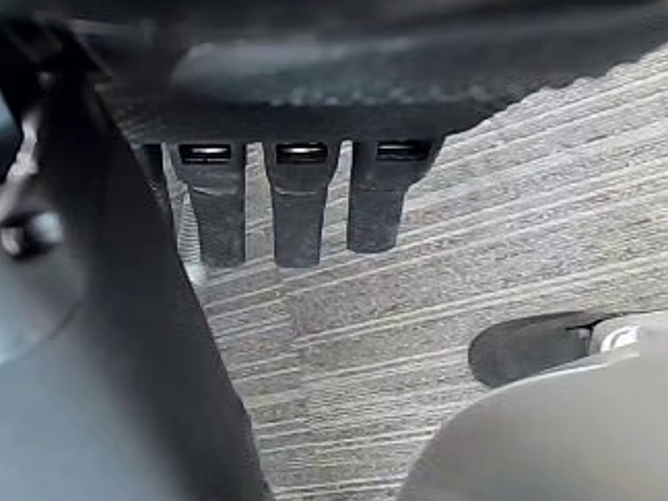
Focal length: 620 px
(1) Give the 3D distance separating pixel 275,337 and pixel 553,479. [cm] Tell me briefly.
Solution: Pixel 275,337 and pixel 553,479 are 55.1 centimetres apart.
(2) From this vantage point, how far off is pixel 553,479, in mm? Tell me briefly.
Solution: The depth of pixel 553,479 is 161 millimetres.
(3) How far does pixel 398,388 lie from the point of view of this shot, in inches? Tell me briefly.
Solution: Seen from the camera, pixel 398,388 lies at a depth of 25.4 inches.
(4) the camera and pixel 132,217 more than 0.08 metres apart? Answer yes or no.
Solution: no
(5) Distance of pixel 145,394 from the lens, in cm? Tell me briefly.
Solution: Relative to the camera, pixel 145,394 sits at a depth of 5.8 centimetres.
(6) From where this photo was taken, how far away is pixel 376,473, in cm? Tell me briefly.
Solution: In camera coordinates, pixel 376,473 has a depth of 64.1 centimetres.
